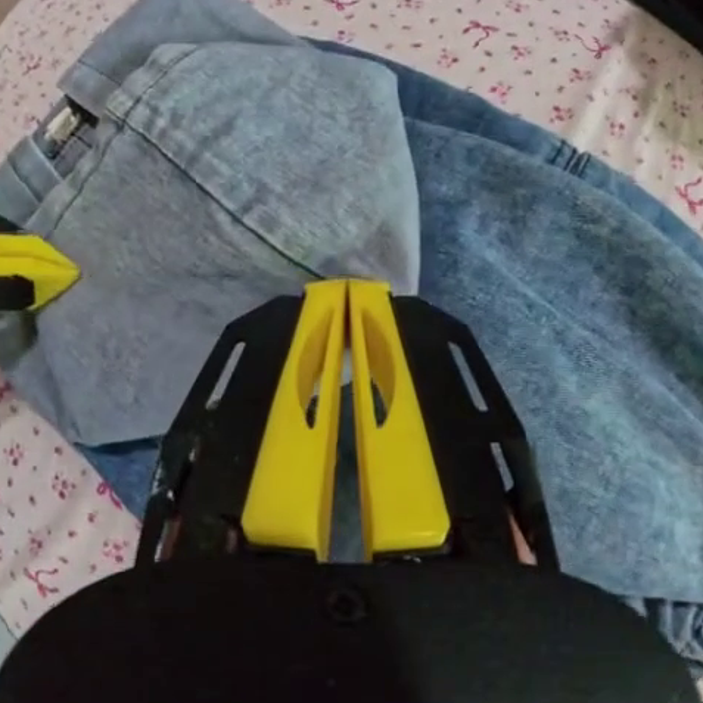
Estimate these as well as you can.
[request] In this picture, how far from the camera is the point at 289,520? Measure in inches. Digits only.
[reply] 2.6
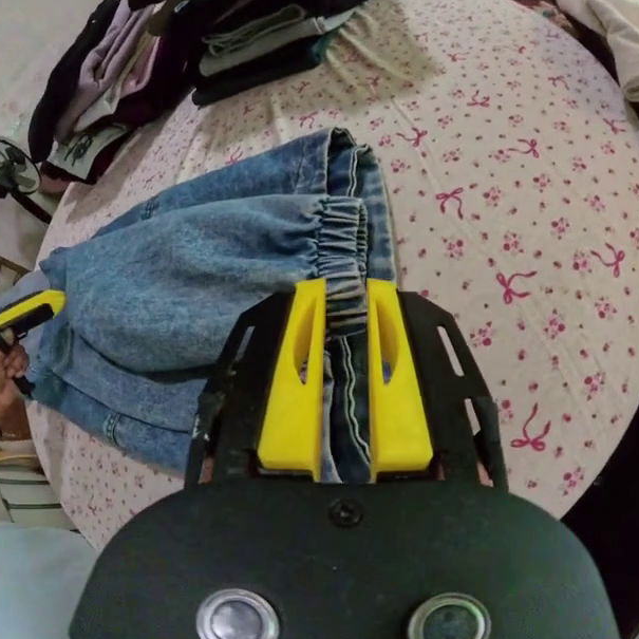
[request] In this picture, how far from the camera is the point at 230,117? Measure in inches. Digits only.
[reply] 18.0
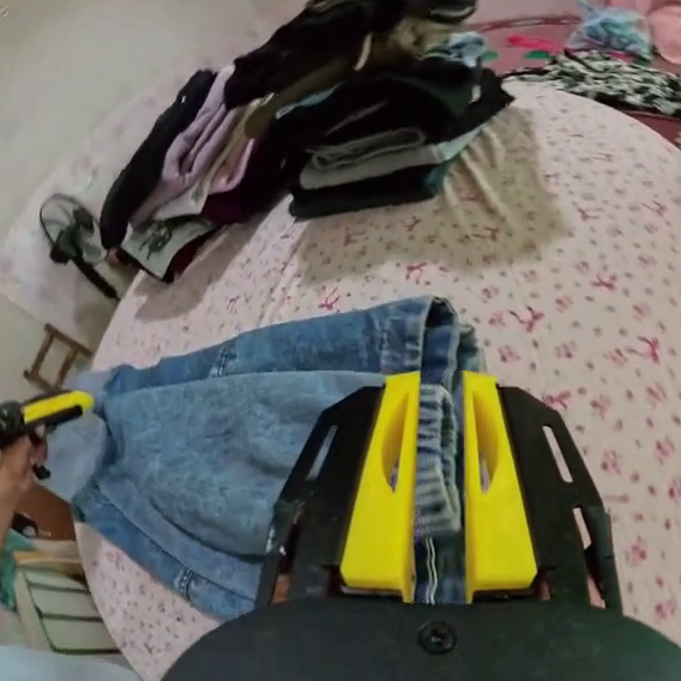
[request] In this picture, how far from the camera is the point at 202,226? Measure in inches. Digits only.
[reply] 32.2
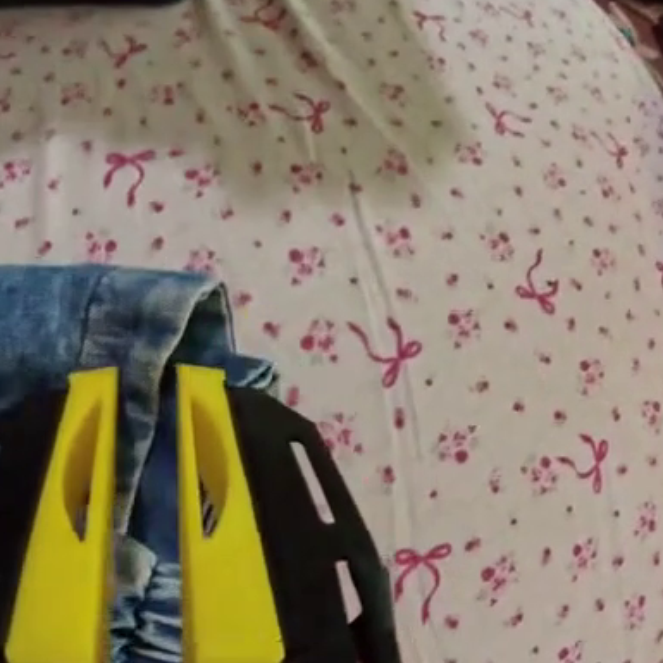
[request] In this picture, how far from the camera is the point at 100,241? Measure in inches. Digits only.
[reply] 9.0
